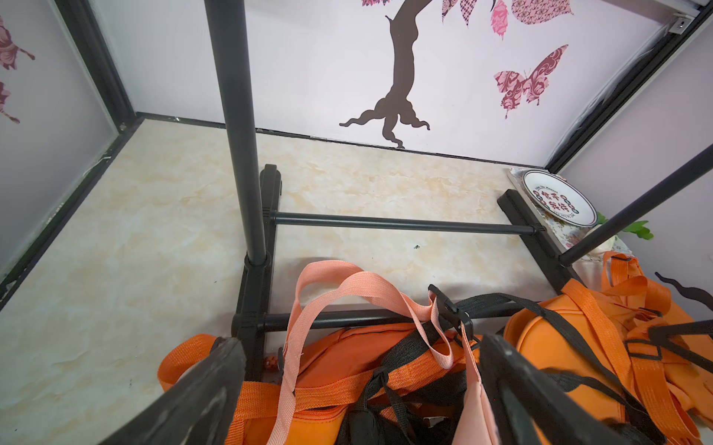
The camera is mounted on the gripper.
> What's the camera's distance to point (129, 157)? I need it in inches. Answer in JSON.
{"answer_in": 17.3}
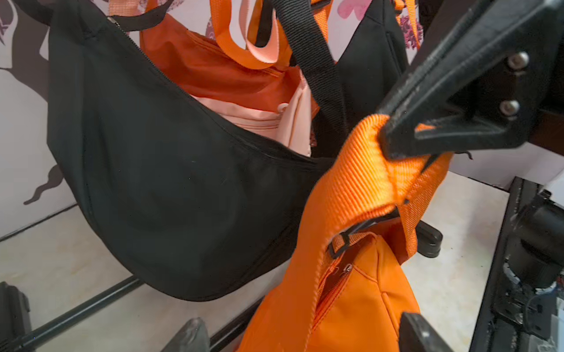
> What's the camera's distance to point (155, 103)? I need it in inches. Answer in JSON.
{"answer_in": 10.6}
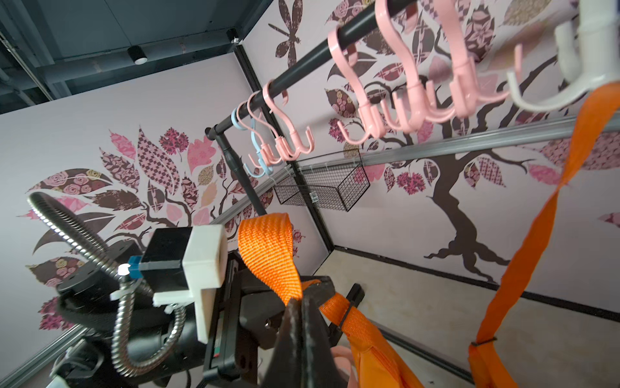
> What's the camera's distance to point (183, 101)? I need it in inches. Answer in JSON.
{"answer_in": 29.4}
